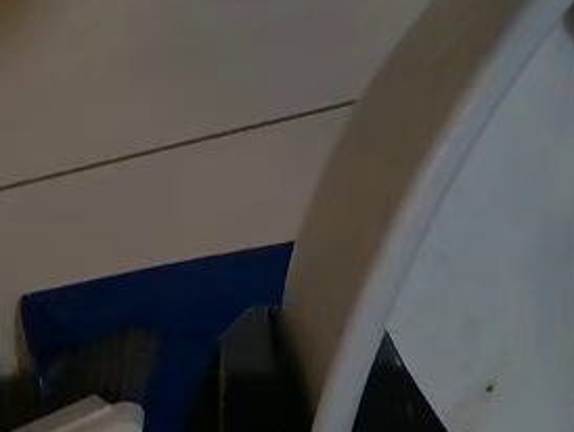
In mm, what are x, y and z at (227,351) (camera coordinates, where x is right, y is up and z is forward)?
(-6, -13, 81)

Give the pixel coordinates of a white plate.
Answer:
(470, 168)

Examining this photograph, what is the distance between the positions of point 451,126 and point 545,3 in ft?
0.038

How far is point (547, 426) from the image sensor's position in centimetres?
14.9

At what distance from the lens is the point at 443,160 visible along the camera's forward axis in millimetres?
64

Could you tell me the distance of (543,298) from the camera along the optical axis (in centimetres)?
13.8

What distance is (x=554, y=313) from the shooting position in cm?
14.0

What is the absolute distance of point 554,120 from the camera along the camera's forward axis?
122mm

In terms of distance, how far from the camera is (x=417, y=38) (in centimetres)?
8.7

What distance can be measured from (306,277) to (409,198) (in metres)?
0.022

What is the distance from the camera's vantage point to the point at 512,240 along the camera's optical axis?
0.128 metres

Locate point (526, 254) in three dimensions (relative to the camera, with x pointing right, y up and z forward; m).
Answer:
(0.036, -0.006, 0.132)

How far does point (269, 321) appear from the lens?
8.8 centimetres
